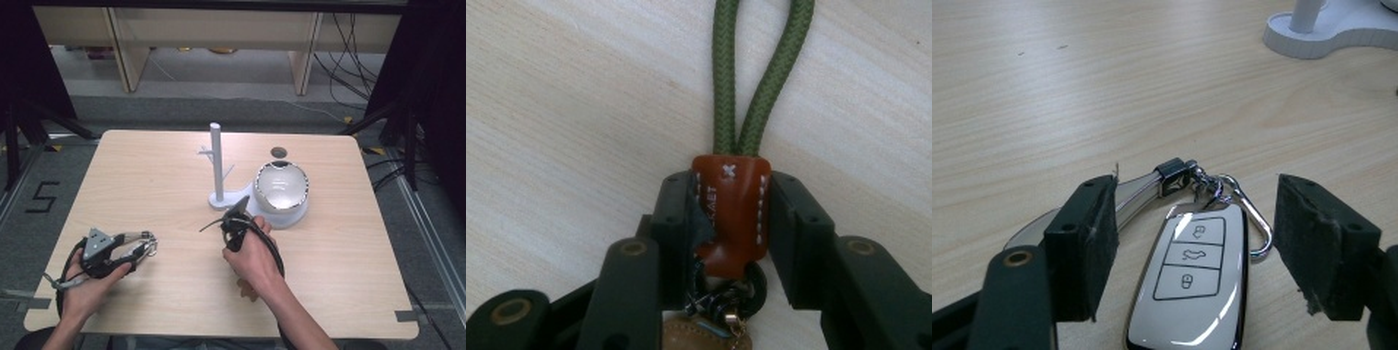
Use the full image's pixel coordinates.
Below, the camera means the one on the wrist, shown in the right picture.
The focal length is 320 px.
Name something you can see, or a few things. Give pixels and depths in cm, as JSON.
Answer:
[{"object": "white car key fob", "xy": [1193, 283], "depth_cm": 10.9}]

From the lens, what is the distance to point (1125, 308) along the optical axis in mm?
122

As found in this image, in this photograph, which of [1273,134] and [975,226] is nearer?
[975,226]

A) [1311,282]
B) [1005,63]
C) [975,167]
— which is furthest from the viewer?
[1005,63]

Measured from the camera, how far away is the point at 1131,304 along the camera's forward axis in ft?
0.36

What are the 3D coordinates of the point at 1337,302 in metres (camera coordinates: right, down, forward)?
(0.040, 0.029, 0.071)

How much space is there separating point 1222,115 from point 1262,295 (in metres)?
0.12

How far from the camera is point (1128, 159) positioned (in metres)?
0.18

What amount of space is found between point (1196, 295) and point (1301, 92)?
0.602 feet

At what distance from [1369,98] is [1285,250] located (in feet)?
0.63

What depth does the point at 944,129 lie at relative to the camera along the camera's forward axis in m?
0.19

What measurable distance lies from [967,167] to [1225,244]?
0.14 m

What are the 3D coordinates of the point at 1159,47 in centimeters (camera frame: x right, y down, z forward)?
(-0.4, -10.8, 26.8)

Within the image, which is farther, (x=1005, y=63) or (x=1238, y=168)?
(x=1005, y=63)

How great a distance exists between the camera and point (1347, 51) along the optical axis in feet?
0.91

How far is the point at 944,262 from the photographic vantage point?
0.13 metres

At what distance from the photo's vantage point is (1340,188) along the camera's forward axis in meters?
0.17

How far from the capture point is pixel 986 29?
0.28 metres
